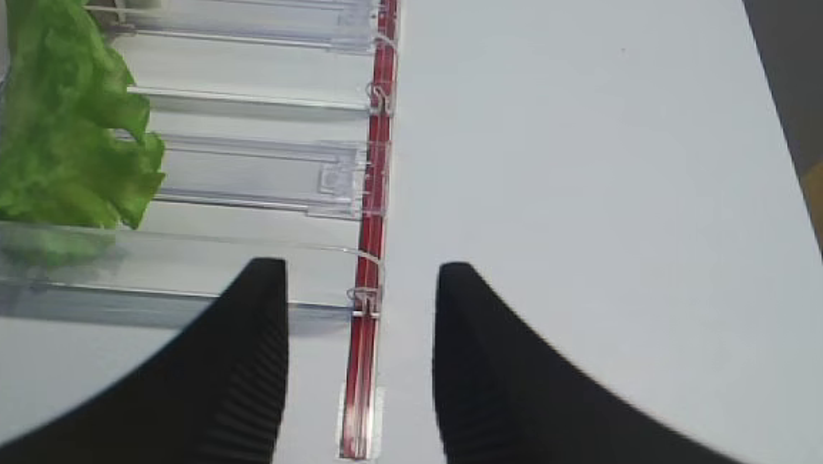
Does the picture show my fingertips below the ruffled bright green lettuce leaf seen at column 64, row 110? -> Yes.
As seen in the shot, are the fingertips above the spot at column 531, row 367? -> Yes.
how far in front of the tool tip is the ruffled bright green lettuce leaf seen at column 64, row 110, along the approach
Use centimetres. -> 14.1 cm.
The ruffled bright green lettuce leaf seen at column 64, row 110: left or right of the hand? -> Left.
